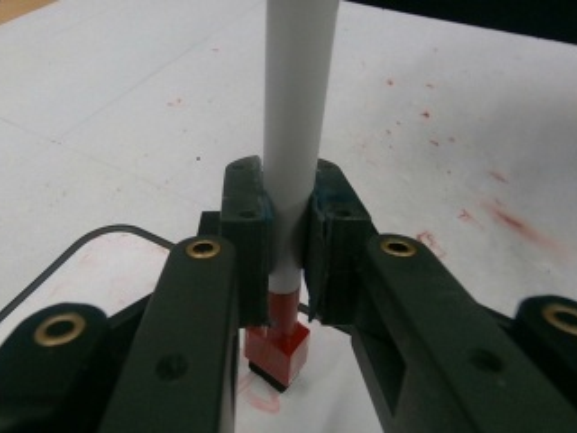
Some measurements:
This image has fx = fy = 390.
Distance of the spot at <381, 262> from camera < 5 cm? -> No.
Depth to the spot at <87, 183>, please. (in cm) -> 18.3
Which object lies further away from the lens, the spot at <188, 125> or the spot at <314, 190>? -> spot at <188, 125>
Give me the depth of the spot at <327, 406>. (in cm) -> 12.2
